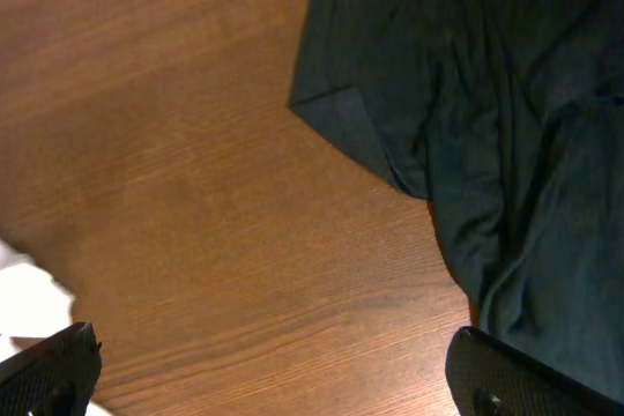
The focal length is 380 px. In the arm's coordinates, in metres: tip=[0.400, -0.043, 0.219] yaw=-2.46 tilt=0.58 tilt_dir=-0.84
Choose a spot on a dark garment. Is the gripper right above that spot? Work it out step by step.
Dark garment: pixel (475, 94)
Where the gripper would land: (282, 288)
Gap right in the picture ≈ 0.167 m
Gap up in the picture ≈ 0.167 m
Picture right, in the arm's axes = (cos(yaw), sin(yaw)) = (cos(-2.46), sin(-2.46)) = (-0.777, -0.630)
Picture up, in the arm's axes = (-sin(yaw), cos(yaw)) = (0.630, -0.777)
Move = gap right * picture right + gap up * picture up = 0.167 * (-0.777, -0.630) + 0.167 * (0.630, -0.777) = (-0.025, -0.235) m
Goal = tip + move = (0.400, -0.043) + (-0.025, -0.235) = (0.375, -0.278) m
Distance to move = sqrt((-0.025)^2 + (-0.235)^2) = 0.236 m
Lined up (within 0.02 m)? 0.236 >= 0.02, so no
